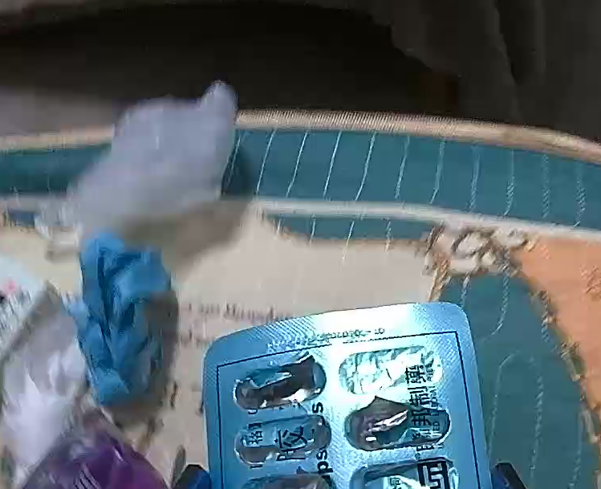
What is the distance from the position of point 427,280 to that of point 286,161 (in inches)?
4.21

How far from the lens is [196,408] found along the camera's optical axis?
0.209 meters

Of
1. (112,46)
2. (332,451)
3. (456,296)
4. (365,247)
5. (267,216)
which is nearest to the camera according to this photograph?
(332,451)

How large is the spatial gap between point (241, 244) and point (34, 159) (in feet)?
0.630

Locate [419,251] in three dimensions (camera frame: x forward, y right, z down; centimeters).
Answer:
(22.9, 5.6, 0.3)

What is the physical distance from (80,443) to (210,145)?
151mm

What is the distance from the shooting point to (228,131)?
246 mm

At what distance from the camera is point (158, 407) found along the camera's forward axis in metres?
0.213

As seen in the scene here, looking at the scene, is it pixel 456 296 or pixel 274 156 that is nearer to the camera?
pixel 456 296

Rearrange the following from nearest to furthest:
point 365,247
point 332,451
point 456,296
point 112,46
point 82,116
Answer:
point 332,451 < point 456,296 < point 365,247 < point 82,116 < point 112,46

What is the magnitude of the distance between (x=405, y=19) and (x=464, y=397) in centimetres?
44.5

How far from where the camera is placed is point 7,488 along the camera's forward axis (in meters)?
0.205

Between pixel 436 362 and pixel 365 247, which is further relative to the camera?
pixel 365 247

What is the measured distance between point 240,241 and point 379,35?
0.600 meters

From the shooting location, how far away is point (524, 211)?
0.230 metres

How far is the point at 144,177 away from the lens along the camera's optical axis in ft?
0.787

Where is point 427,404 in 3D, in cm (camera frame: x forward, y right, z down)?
(10.4, 2.8, 3.5)

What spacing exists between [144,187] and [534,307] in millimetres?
195

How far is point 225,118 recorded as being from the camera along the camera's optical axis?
0.244m

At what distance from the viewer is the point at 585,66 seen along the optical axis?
0.646 metres

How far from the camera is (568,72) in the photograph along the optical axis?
2.100 feet

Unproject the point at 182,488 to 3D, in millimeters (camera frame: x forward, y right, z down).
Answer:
(95, -27, 51)
